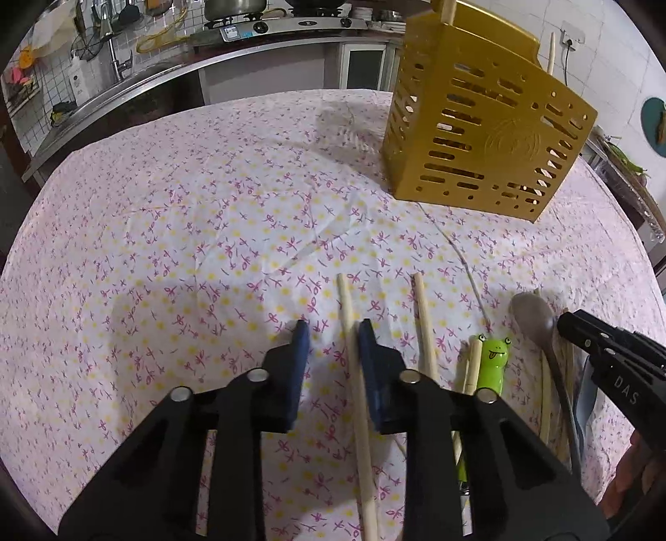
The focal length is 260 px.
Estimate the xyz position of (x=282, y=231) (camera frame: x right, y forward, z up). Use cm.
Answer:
(-3.1, 15.5, 2.1)

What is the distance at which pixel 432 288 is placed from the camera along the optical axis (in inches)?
5.60

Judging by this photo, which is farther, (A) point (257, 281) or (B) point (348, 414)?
(A) point (257, 281)

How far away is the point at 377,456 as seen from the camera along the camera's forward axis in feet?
0.305

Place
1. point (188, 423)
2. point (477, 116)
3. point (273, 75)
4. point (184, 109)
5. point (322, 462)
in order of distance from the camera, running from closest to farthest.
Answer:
point (188, 423)
point (322, 462)
point (477, 116)
point (184, 109)
point (273, 75)

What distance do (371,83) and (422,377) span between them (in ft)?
4.506

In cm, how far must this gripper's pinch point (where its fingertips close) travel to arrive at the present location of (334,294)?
2.0

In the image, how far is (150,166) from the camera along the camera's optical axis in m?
0.190

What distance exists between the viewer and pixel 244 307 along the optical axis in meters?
0.128

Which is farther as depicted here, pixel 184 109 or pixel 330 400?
pixel 184 109

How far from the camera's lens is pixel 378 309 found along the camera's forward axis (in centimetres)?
13.3

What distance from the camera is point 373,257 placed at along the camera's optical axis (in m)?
0.151

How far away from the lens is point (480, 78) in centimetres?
9.8

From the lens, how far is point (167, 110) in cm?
59.8

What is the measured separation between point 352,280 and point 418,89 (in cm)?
12.2

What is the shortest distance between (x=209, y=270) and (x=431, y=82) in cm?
16.6

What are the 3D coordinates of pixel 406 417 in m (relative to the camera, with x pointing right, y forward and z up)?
(0.022, 0.065, -0.045)

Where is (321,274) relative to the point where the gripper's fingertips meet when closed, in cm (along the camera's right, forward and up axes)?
(-0.6, 1.1, 3.0)

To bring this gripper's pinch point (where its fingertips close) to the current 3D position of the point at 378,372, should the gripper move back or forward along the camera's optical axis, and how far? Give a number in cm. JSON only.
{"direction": "back", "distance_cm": 4.8}

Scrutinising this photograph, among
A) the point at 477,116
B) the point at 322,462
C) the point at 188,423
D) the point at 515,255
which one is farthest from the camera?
the point at 515,255

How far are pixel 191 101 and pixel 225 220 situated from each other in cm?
78.4

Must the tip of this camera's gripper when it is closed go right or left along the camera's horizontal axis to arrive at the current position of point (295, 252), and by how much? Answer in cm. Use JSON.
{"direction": "left", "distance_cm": 2.1}

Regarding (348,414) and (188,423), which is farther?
(348,414)

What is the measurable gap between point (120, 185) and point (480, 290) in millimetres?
313

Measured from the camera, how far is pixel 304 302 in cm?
13.2

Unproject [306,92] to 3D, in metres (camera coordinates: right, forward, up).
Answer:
(-0.034, 0.283, 0.228)

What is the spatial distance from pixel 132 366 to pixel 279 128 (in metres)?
0.231
